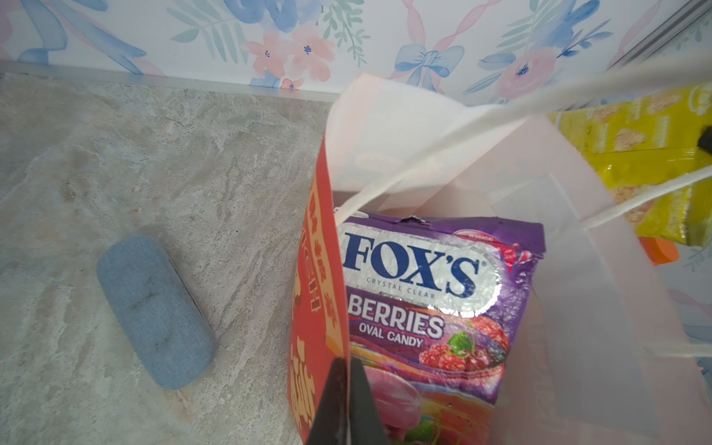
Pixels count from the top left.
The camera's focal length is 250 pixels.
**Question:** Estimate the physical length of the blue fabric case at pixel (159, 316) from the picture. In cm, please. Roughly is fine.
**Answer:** 16 cm

